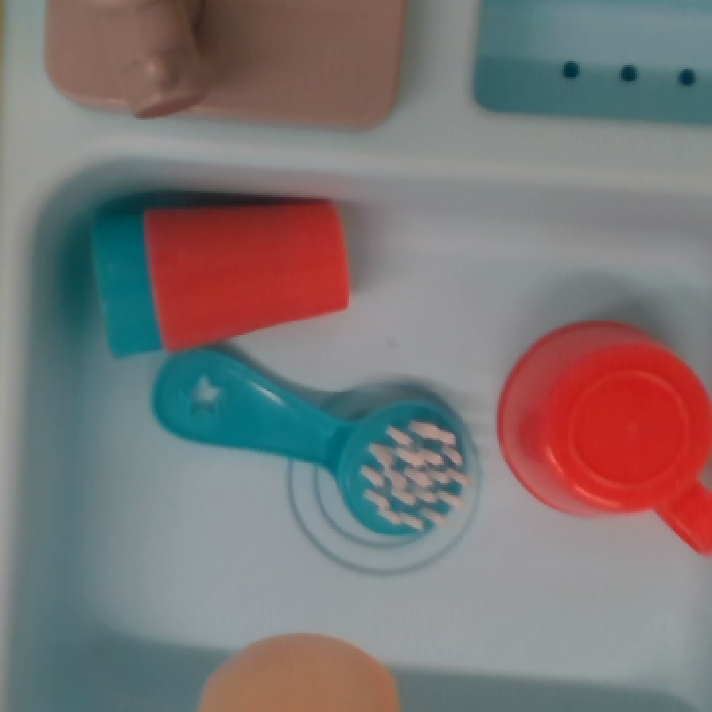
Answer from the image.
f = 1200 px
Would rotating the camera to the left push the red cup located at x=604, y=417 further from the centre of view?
Yes.

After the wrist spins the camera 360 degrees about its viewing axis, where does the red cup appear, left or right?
Right.

